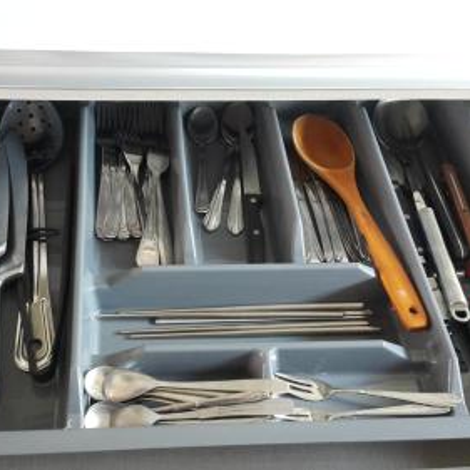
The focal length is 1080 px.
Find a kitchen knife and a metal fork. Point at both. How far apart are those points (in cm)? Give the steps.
Kitchen knife: pixel (2, 273), depth ≈ 91.5 cm
Metal fork: pixel (380, 393), depth ≈ 87.2 cm
Gap in the image plane ≈ 32.6 cm
Depth gap = 91.5 − 87.2 = 4.3 cm
Straight-line distance = √(gap in the image plane² + depth gap²) = √(32.6² + 4.3²) = 32.9 cm
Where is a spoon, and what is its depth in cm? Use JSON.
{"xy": [343, 183], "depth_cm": 102.8}
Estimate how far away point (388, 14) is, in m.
0.953
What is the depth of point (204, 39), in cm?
91.6
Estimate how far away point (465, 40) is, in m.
0.937
